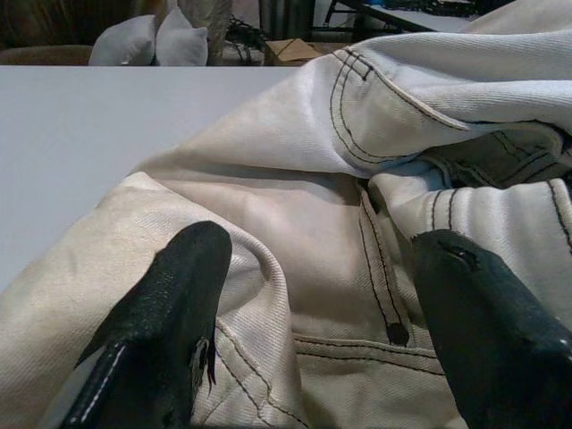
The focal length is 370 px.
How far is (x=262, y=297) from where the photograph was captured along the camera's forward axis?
0.368ft

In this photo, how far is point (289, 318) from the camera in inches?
4.39

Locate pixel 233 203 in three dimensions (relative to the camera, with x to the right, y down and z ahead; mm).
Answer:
(-23, -7, 156)

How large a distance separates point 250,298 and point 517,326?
7.2cm

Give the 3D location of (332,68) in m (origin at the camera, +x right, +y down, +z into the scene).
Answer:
(0.021, -0.071, 0.170)

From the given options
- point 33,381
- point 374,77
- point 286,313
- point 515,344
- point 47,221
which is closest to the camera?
point 515,344

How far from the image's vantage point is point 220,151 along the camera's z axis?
0.17 meters

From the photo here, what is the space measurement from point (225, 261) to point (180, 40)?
1.04 metres

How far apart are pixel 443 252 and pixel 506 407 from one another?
0.03m

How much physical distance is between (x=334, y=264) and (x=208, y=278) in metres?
0.06

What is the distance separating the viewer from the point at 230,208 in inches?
6.09

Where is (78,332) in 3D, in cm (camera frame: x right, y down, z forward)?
(-4.9, 2.7, 8.5)

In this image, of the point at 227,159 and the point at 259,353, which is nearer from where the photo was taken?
the point at 259,353

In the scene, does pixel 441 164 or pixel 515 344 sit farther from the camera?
pixel 441 164

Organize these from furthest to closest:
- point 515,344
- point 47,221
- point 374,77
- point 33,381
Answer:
point 47,221 > point 374,77 > point 33,381 > point 515,344

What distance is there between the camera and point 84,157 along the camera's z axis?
0.30m

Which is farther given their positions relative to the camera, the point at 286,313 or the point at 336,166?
the point at 336,166

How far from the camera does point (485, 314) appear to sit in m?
0.07

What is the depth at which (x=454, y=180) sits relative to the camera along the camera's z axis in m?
0.14

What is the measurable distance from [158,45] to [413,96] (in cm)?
102.6

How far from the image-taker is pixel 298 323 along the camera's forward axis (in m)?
0.13

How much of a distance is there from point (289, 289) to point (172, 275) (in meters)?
0.07

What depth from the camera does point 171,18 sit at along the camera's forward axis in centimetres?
100.7
